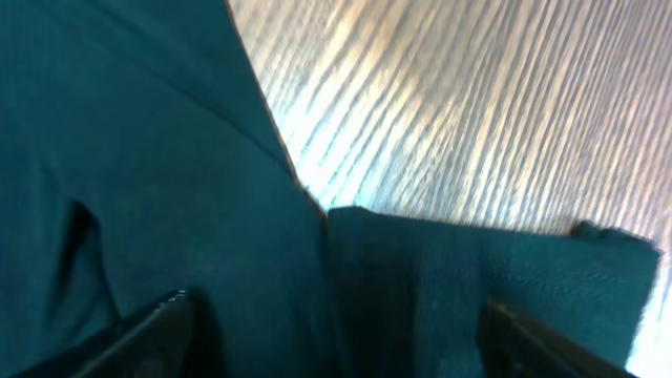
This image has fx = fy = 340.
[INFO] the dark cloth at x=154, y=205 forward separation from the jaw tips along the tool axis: 2.0 in
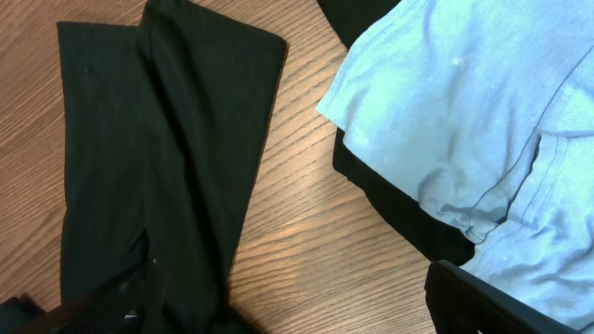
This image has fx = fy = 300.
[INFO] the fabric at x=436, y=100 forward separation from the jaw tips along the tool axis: 5.5 in
